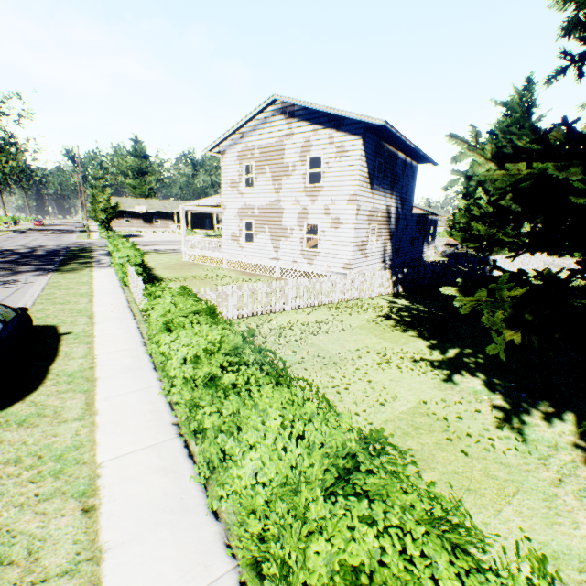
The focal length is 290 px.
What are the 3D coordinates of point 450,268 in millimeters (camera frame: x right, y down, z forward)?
(9627, -1479, 17859)

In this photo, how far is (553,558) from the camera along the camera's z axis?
3.25 m

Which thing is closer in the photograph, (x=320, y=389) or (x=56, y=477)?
(x=56, y=477)

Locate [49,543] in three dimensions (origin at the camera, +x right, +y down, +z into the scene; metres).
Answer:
(-2.60, 2.67, 3.13)

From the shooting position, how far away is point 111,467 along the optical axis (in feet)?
13.5

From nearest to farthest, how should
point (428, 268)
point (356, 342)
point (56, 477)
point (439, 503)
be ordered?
point (439, 503) < point (56, 477) < point (356, 342) < point (428, 268)

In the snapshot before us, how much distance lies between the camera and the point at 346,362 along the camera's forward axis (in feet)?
25.2

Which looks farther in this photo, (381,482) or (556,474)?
(556,474)

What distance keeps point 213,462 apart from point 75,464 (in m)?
2.18

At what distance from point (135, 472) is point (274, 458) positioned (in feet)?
9.64

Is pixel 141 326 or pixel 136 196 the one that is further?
pixel 136 196

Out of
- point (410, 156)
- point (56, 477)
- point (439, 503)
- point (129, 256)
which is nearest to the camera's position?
point (439, 503)

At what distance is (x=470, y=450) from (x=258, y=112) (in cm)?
1838

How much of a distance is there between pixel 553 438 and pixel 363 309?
774 centimetres

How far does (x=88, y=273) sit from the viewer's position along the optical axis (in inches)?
683

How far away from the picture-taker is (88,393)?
577cm

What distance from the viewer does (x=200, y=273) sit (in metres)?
19.1

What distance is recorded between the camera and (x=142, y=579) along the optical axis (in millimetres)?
2857

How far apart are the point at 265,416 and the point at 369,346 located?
667 cm

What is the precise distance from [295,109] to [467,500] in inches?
695

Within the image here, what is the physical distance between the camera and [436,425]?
5359 mm

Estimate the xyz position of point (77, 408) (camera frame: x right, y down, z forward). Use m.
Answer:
(-3.90, 2.09, 5.30)

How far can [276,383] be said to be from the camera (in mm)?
3885
